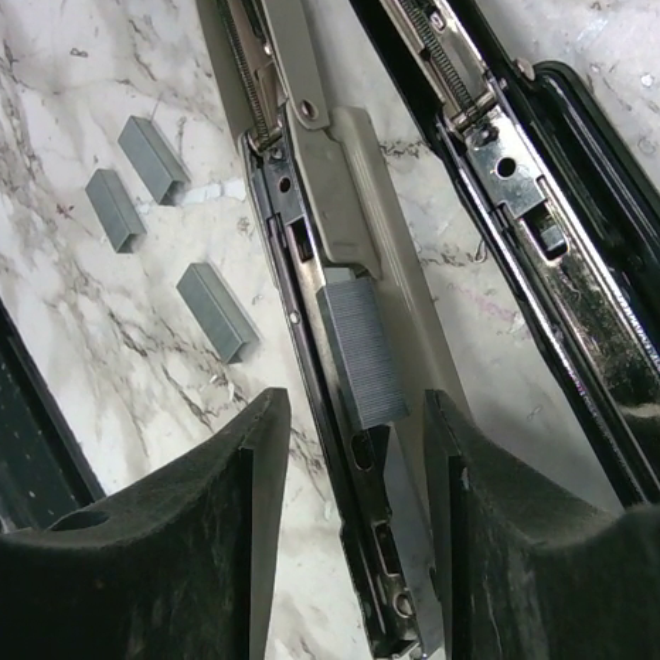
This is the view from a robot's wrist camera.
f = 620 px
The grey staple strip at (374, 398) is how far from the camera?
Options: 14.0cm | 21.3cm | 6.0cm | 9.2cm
14.0cm
